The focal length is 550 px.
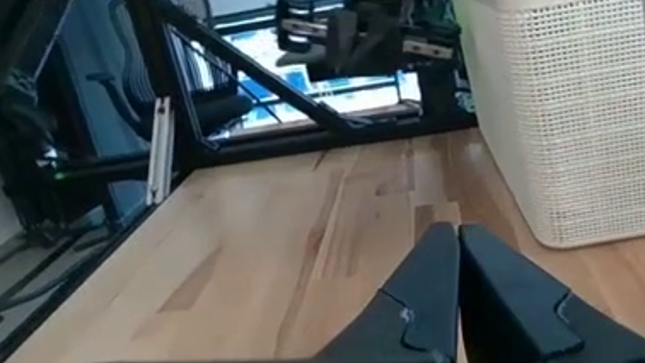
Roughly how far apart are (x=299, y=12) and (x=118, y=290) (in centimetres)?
31.2

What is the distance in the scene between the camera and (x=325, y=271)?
48.8 centimetres

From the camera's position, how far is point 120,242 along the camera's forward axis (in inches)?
25.75

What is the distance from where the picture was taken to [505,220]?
48.7 cm

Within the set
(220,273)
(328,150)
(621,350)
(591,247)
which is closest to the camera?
(621,350)

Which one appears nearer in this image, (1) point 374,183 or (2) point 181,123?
(1) point 374,183

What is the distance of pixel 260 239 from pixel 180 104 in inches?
12.65

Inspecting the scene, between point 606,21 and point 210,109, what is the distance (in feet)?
2.054

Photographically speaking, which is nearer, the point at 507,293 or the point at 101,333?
the point at 507,293

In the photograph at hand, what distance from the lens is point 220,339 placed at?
0.434 m

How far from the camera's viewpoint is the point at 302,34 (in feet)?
1.816

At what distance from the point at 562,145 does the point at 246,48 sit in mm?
496

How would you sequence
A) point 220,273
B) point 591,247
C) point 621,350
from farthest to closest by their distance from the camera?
point 220,273
point 591,247
point 621,350

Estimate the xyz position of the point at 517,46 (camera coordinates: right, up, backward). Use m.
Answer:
(0.135, 0.093, -0.363)

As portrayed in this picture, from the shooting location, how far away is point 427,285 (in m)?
0.076

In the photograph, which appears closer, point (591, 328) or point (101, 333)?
point (591, 328)

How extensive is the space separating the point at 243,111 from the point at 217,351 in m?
0.485

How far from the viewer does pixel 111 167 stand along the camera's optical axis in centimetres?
85.8

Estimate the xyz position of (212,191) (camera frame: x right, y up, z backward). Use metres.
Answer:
(-0.138, -0.012, -0.750)

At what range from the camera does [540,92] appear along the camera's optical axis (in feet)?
1.213

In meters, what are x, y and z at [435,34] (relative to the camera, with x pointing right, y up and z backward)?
(0.111, 0.143, -0.521)

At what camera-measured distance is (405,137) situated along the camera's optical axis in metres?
0.768

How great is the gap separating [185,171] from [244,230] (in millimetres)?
268
